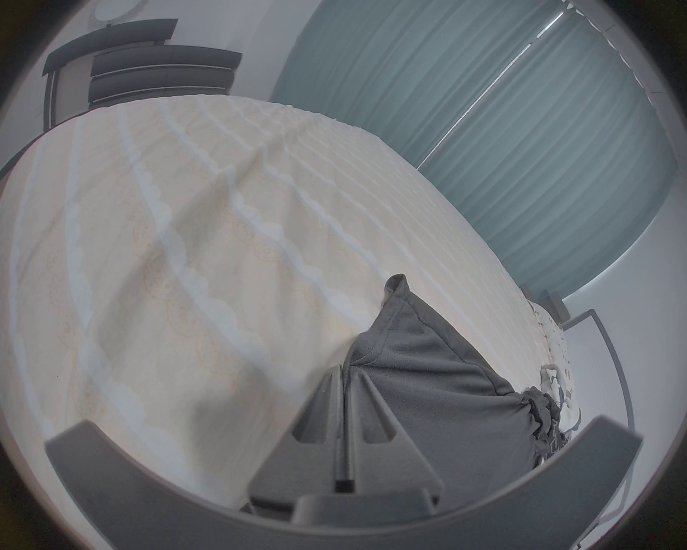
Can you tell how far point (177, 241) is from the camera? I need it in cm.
10.0 cm
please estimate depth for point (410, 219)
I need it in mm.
357 mm
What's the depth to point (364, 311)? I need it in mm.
161 mm
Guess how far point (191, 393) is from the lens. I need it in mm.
69 mm
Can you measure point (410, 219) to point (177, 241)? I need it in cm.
37.0 cm
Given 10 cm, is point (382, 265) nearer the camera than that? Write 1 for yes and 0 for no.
0
